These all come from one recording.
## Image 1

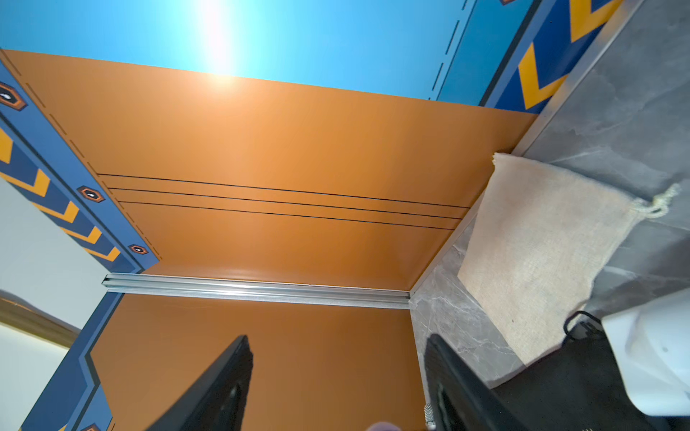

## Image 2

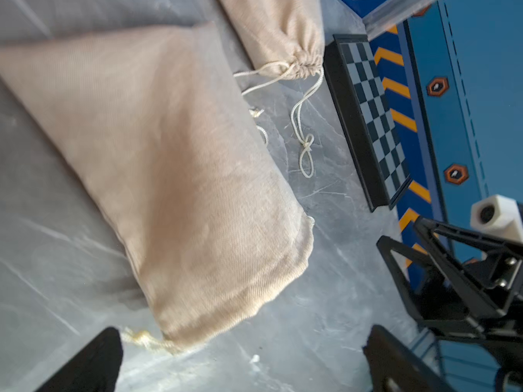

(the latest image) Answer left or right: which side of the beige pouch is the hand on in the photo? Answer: Right
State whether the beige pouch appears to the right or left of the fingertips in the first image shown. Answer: Right
